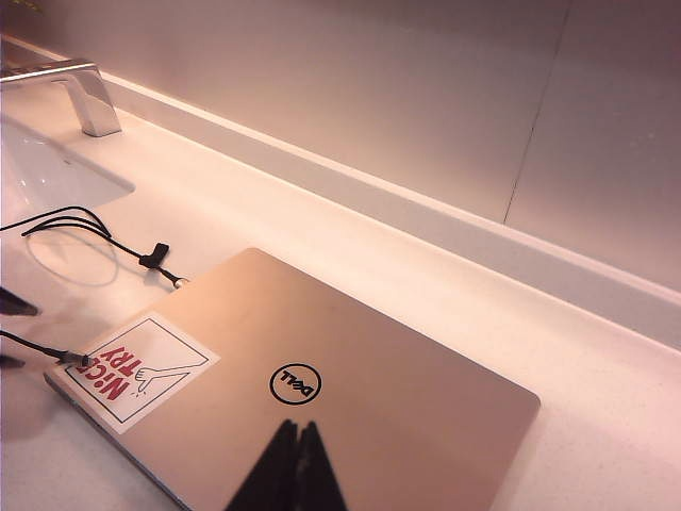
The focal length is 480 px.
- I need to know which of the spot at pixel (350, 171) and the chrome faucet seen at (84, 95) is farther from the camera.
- The chrome faucet seen at (84, 95) lies farther out.
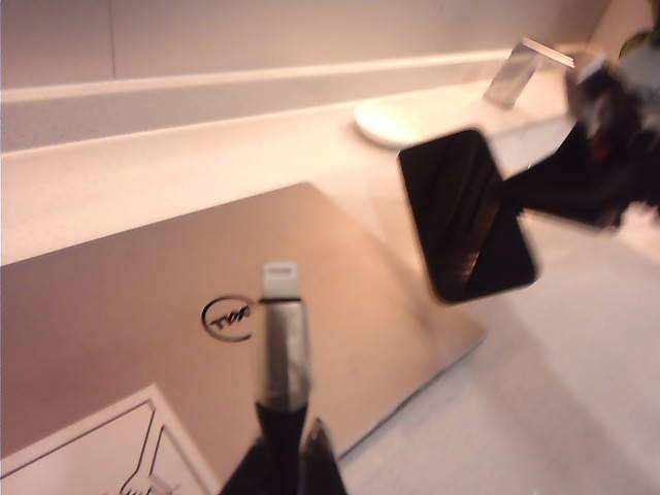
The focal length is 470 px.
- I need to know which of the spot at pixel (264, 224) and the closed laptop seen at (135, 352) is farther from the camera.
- The spot at pixel (264, 224) lies farther out.
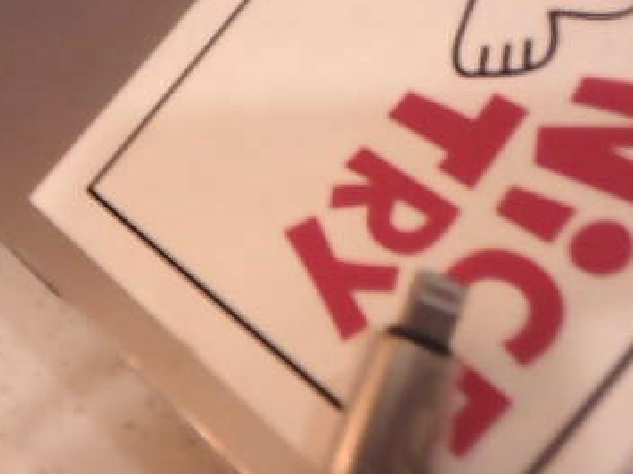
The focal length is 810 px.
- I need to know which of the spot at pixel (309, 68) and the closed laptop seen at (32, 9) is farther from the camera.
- The closed laptop seen at (32, 9) lies farther out.
